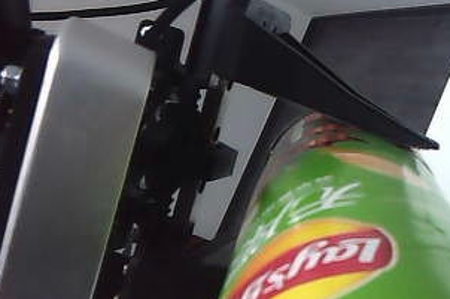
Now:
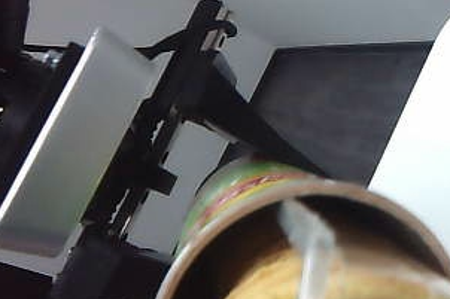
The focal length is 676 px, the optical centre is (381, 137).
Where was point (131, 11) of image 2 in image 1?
out of view
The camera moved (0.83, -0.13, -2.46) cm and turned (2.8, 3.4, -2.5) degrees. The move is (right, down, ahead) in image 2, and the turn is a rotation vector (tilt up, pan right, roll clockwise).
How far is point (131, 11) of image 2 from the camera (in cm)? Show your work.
In image 1: out of view, so can't triangulate
Estimated depth ≈ 256.0 cm
